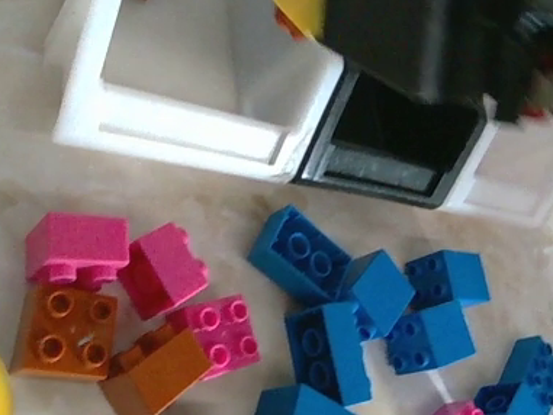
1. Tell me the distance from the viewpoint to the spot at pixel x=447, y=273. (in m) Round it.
roughly 0.35 m
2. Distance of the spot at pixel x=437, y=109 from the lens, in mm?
roughly 366 mm
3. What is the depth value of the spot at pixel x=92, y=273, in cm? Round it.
roughly 22 cm
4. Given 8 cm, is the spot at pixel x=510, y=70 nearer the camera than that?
nope
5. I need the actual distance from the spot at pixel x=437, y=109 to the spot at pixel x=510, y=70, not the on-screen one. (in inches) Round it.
roughly 9 in
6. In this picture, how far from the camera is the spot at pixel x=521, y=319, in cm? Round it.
roughly 43 cm
